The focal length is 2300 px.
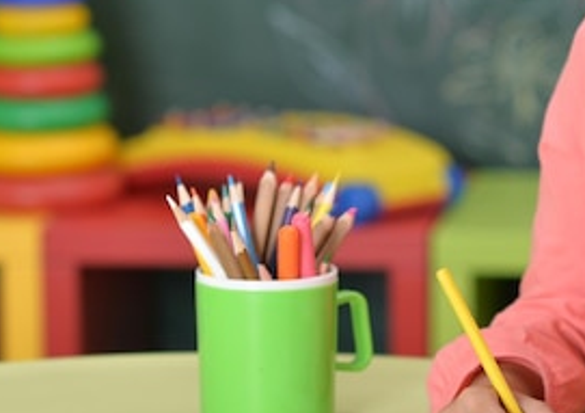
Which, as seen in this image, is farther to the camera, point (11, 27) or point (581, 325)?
point (11, 27)

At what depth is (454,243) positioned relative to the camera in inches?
95.5

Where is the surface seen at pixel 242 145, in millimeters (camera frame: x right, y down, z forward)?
(-54, -66, 2519)

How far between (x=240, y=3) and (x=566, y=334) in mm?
1334

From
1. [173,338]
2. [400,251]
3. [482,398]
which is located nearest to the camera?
[482,398]

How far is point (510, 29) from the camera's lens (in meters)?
2.73

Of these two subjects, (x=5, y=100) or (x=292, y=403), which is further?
(x=5, y=100)

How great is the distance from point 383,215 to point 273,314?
3.73ft

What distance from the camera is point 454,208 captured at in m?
2.56

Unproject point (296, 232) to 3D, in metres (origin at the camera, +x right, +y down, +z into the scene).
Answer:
(0.00, 0.02, 1.38)

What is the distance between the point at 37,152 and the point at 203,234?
120 centimetres

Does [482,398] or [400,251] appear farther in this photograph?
[400,251]

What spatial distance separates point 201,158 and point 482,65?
400 mm

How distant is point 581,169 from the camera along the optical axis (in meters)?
1.53

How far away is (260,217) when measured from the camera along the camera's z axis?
141 cm

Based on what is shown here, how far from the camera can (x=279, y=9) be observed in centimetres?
276

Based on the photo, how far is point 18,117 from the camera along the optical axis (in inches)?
101

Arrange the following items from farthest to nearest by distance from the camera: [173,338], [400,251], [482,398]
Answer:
[173,338] > [400,251] > [482,398]

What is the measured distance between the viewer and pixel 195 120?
2.63 m

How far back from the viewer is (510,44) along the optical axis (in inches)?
108

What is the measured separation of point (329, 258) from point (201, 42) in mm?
1393

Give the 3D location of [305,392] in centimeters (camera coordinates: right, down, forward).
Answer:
(1, 11, 138)

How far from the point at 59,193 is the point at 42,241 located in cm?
7
